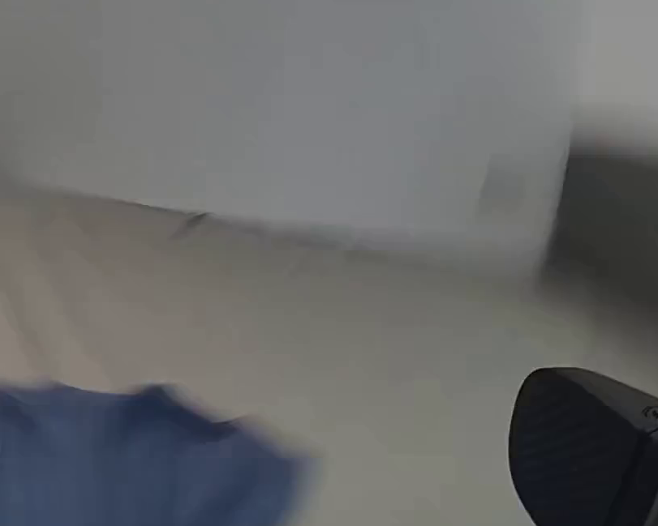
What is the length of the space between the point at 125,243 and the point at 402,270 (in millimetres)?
954

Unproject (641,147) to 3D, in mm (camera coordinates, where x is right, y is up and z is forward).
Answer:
(1075, 318, 1324)

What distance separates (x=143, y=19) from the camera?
126.8cm

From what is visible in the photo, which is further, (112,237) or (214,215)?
(214,215)

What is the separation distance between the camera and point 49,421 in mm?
445

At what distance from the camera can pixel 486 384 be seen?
1074 millimetres

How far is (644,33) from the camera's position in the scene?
1.34m

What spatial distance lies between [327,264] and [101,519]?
3.829 ft

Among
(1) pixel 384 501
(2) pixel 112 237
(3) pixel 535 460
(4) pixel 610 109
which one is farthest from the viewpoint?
(4) pixel 610 109

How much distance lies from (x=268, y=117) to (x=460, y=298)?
0.95 m

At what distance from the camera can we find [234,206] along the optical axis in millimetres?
1505

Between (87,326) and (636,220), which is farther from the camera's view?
(636,220)

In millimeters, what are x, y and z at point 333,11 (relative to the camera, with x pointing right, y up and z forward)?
(34, 796, 1323)

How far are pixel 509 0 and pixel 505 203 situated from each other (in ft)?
2.36

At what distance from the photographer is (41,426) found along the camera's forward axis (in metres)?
0.44

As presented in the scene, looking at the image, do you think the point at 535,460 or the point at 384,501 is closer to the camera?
the point at 535,460

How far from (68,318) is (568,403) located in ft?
2.48

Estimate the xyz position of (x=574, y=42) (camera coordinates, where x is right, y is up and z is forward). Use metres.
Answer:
(0.945, 0.746, 1.432)

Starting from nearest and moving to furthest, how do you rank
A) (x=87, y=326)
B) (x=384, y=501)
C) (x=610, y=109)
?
(x=384, y=501)
(x=87, y=326)
(x=610, y=109)

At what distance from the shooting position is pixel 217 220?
1.47m

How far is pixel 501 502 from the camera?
66.5 cm

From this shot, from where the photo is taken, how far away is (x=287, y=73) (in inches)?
54.24

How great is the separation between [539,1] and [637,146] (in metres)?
0.62
